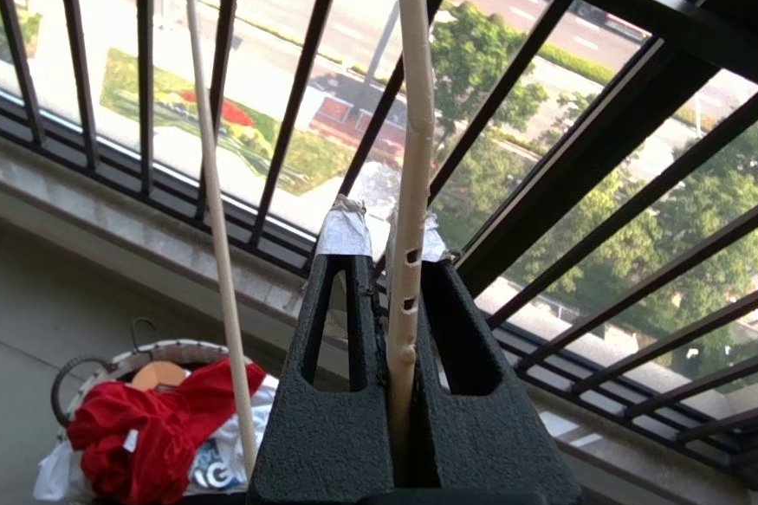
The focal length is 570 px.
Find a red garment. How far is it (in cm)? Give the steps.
Position in the image: (140, 476)
Endpoints: (147, 391), (169, 504)
Size in the image = √((169 - 147)² + (504 - 391)²) = 115 px
Physical size ≈ 18.8 cm
Depth = focal length × physical size / size in the image = 570 × 18.8 / 115 = 93.2 cm
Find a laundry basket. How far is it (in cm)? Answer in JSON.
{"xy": [183, 351], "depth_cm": 105.0}
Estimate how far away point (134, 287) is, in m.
1.39
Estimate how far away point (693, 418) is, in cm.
121.4
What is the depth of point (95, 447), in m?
0.85
